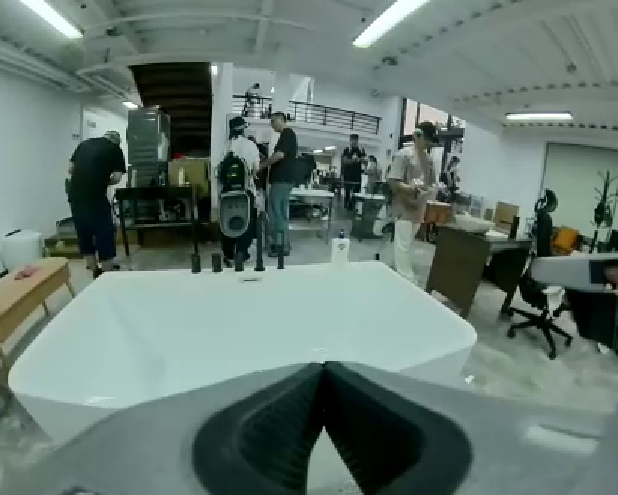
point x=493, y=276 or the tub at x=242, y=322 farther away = point x=493, y=276
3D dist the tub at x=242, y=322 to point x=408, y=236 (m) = 1.78
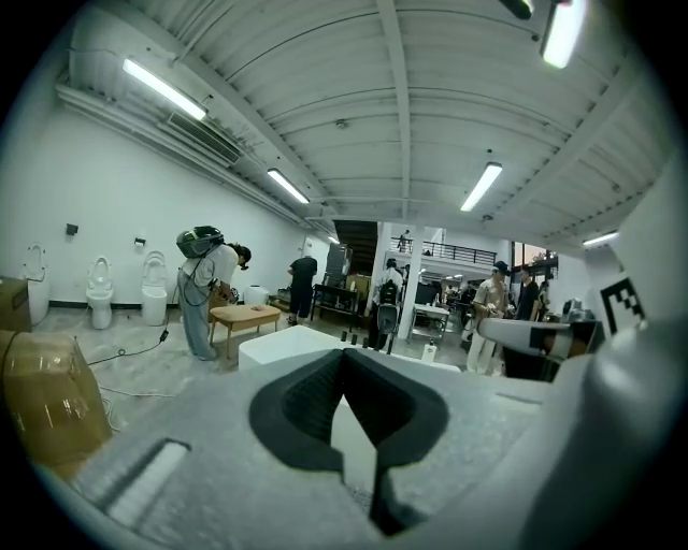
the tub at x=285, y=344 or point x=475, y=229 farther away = point x=475, y=229
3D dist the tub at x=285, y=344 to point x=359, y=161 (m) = 2.51
